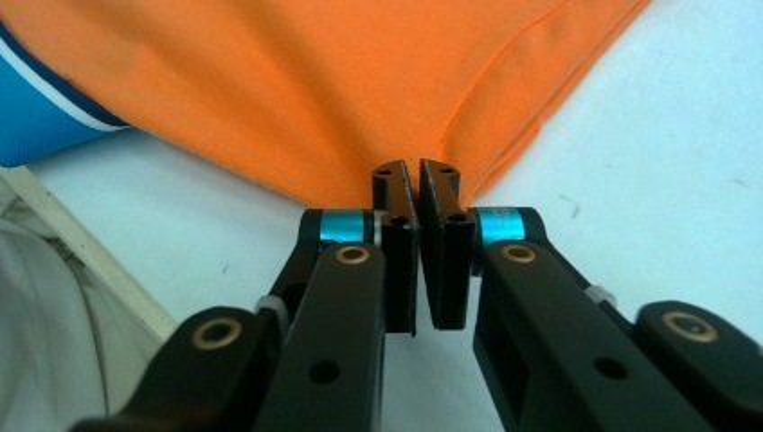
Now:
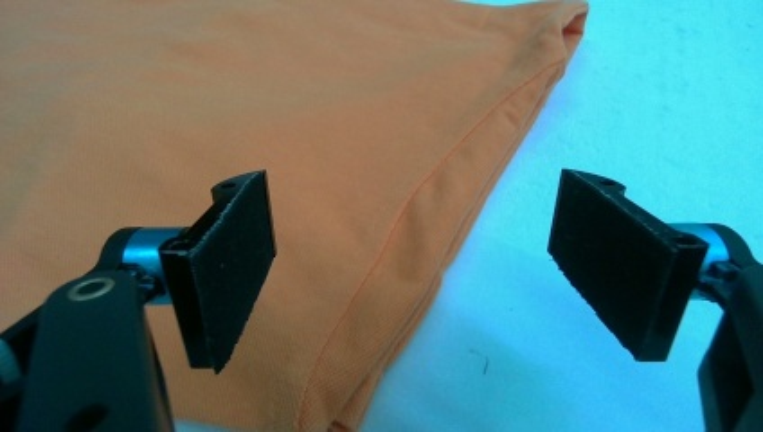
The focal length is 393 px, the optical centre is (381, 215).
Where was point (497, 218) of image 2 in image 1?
[607, 81]
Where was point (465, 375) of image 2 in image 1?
[553, 216]
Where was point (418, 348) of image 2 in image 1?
[508, 187]
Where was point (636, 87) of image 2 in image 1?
out of view
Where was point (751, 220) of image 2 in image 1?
out of view
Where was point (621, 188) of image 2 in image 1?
on the gripper
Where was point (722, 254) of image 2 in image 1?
on the gripper
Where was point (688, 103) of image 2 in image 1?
out of view
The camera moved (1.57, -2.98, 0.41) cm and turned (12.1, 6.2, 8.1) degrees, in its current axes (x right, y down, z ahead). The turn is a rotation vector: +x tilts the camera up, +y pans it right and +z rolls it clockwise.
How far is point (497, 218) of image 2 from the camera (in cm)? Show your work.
Match in image 1: (607, 81)
Lens distortion: small
Corrected for the turn = (607, 81) rotated by (-12.1, -6.2, -8.1) degrees = (531, 149)
Disparity in y = 149 - 218 = -69 px
Pixels from centre = 149 - 215 = -66 px
Depth = (focal length × move down - pixels from centre × move ahead) / disparity = (393 × (-2.98) - (-66) × 0.41) / (-69) = (-1171.14 - (-27.06)) / (-69) = -1144.08 / (-69) = 16.6 cm
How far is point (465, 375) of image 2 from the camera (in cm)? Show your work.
Match in image 1: (553, 216)
Lens distortion: small
Corrected for the turn = (553, 216) rotated by (-12.1, -6.2, -8.1) degrees = (511, 277)
Disparity in y = 277 - 375 = -98 px
Pixels from centre = 277 - 215 = 62 px
Depth = (focal length × move down - pixels from centre × move ahead) / disparity = (393 × (-2.98) - 62 × 0.41) / (-98) = (-1171.14 - 25.42) / (-98) = -1196.56 / (-98) = 12.2 cm
